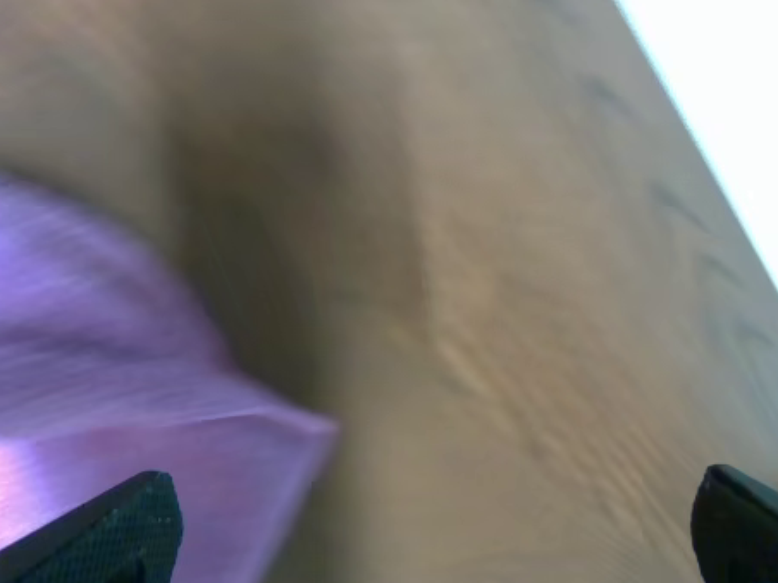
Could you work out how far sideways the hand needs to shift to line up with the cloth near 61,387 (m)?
0.094 meters left.
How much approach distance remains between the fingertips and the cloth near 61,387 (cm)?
4.8 centimeters.
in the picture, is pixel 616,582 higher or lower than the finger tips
Lower.
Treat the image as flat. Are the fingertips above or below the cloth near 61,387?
Below.
